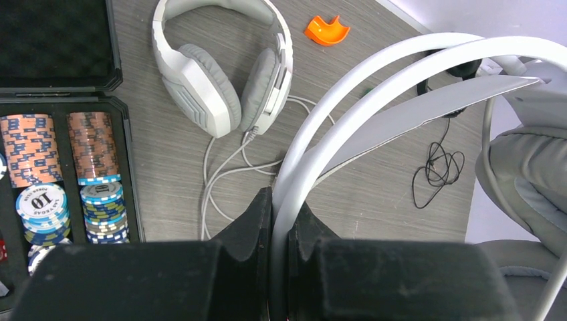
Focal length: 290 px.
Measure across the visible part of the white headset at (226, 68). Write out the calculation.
Real span: about 16.3 cm
Opposite edges: (159, 68), (292, 68)
Apparent span = 292 - 159 = 133 px
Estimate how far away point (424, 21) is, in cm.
62.8
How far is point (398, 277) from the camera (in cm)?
3.1
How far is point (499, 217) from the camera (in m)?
0.707
